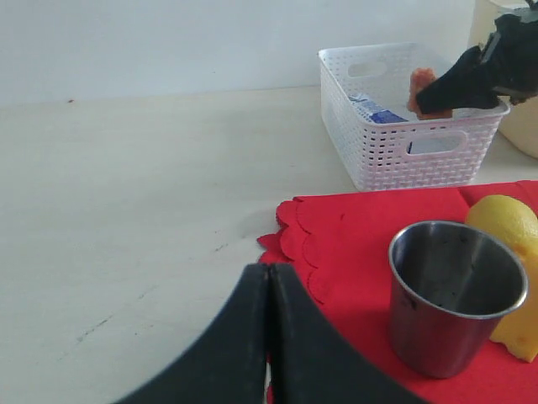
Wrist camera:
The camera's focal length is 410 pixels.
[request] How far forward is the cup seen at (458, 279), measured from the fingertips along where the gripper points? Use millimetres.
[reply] 147 millimetres
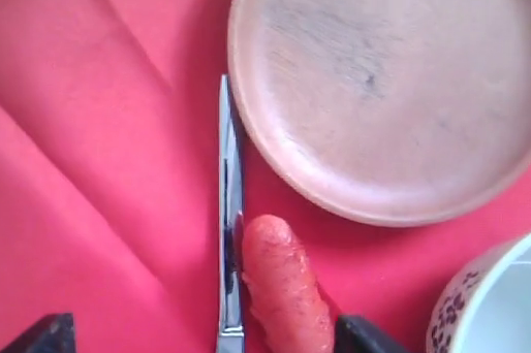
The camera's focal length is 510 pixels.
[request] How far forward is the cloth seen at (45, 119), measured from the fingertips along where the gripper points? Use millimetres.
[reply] 106 millimetres
